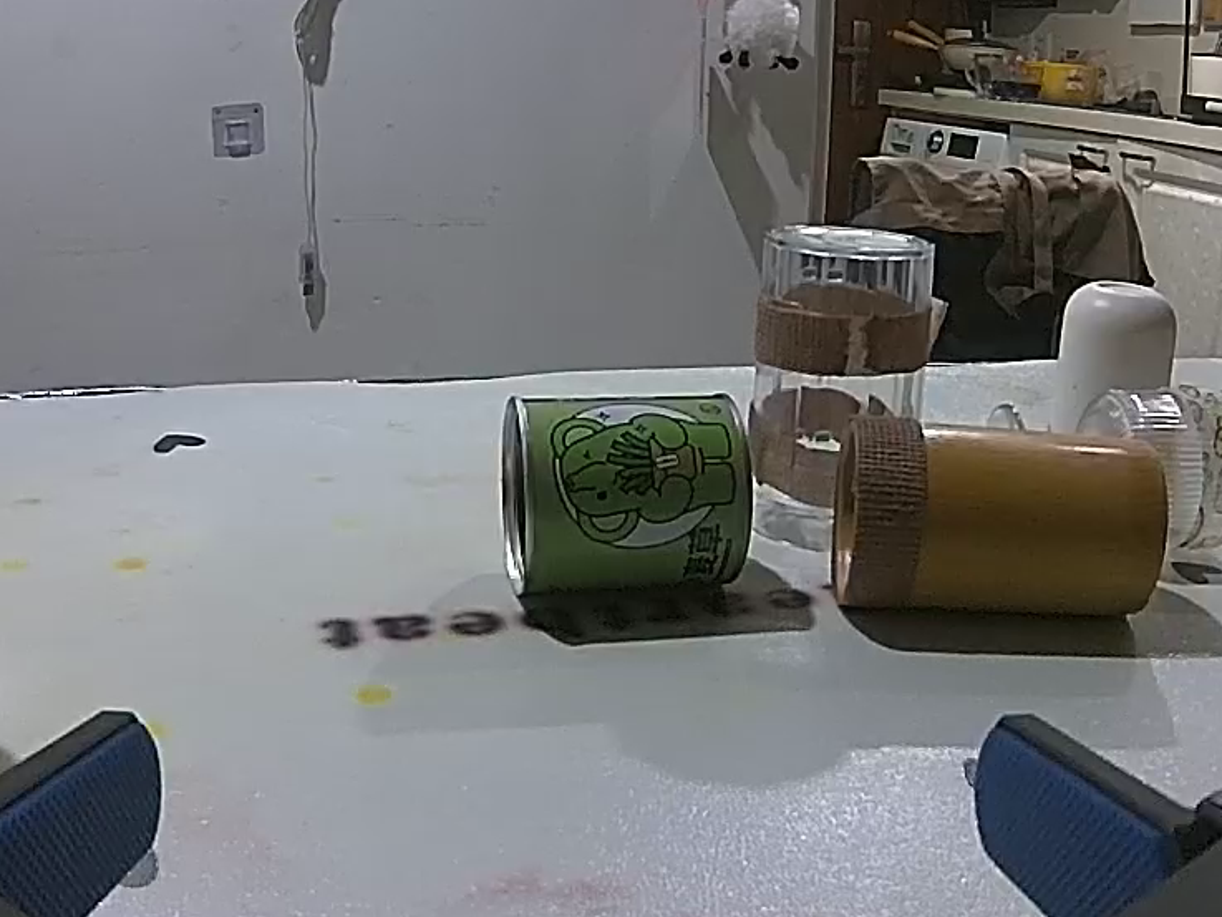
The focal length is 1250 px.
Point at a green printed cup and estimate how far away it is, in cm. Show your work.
Location: (630, 496)
Opposite edges: (626, 397), (629, 598)
Span in the image = √((629 - 626)² + (598 - 397)²) = 201 px
True span ≈ 7.1 cm
Depth = focal length · true span / span in the image = 1250 · 7.1 / 201 = 44.2 cm
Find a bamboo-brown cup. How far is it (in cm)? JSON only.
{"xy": [1003, 516], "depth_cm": 41.2}
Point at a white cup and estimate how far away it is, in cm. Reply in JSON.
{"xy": [1120, 355], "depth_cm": 55.2}
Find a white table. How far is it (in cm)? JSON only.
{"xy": [572, 819], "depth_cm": 31.9}
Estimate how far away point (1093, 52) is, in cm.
297.5
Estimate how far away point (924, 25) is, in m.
3.423
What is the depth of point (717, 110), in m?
1.326
